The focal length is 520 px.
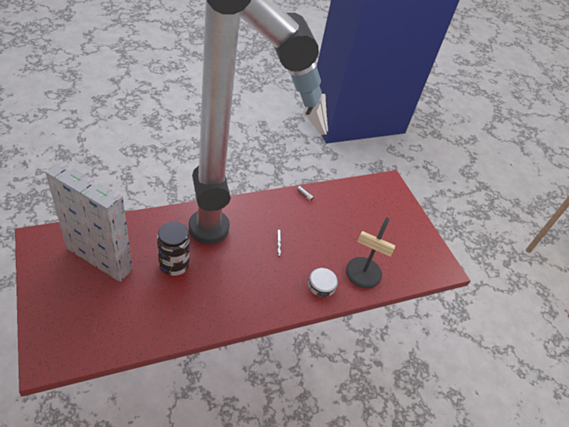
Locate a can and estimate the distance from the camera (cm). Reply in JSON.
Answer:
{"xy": [322, 282], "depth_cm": 151.8}

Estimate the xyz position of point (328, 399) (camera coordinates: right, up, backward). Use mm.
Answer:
(167, -701, -1943)

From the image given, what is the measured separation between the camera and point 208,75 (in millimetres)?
1177

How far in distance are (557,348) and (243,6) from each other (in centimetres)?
201.5

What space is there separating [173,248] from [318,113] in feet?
1.748

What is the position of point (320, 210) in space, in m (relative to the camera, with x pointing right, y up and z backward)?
(0.122, 0.011, -1.757)

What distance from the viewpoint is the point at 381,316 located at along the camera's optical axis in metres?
2.221

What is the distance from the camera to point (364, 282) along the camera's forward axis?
155.9cm

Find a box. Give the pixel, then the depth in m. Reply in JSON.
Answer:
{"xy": [91, 220], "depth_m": 1.312}

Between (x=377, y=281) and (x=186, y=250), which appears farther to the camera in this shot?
(x=377, y=281)

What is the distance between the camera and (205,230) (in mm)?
1580

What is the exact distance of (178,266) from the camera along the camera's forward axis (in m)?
1.466

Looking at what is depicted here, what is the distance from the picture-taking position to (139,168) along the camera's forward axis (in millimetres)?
2598

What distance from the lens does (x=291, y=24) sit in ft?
3.845

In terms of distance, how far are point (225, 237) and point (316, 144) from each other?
4.711 feet

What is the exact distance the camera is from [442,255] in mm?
1699

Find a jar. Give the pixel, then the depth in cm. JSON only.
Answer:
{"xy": [173, 248], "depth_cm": 140.3}

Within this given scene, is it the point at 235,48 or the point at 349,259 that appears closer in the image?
the point at 235,48

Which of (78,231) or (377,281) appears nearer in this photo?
(78,231)

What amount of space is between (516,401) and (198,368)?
1256 millimetres
